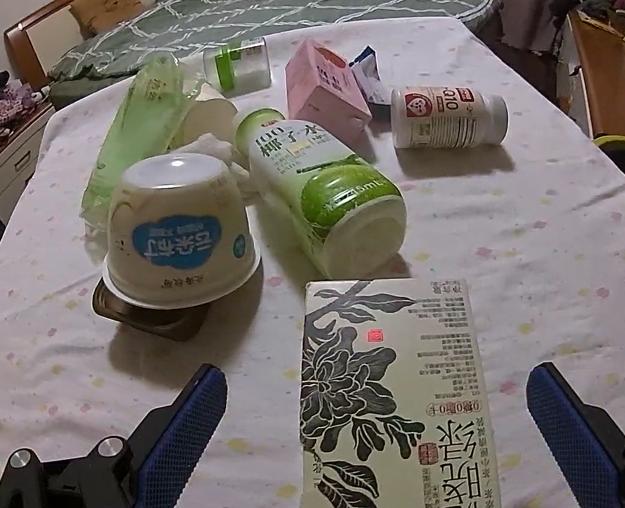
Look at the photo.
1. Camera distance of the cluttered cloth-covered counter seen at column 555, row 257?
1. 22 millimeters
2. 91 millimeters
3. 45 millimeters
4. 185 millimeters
4
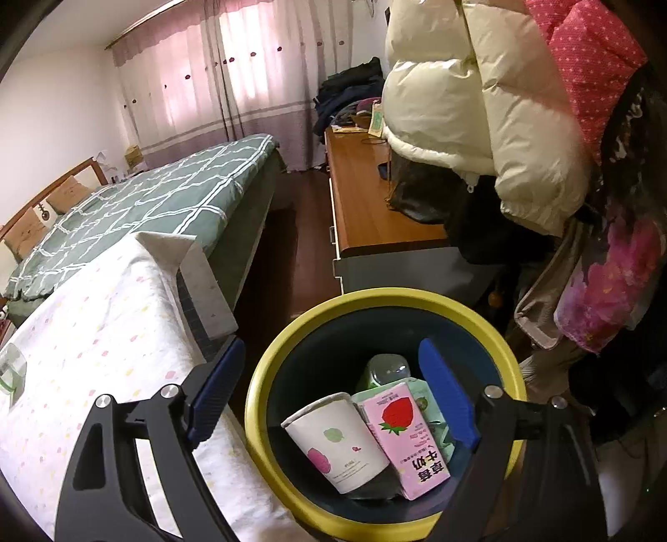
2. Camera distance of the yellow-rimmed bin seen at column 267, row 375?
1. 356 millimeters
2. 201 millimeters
2
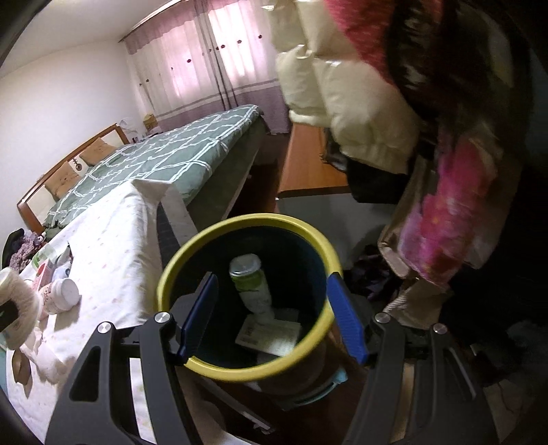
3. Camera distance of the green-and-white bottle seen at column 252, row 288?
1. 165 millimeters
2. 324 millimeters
2
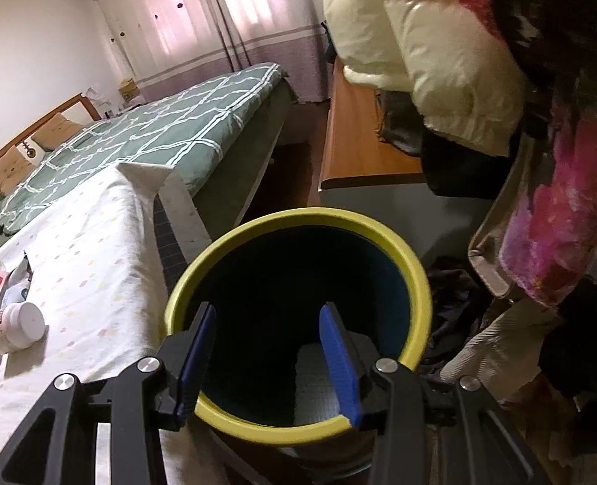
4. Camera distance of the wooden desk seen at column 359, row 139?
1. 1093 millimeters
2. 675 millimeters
2
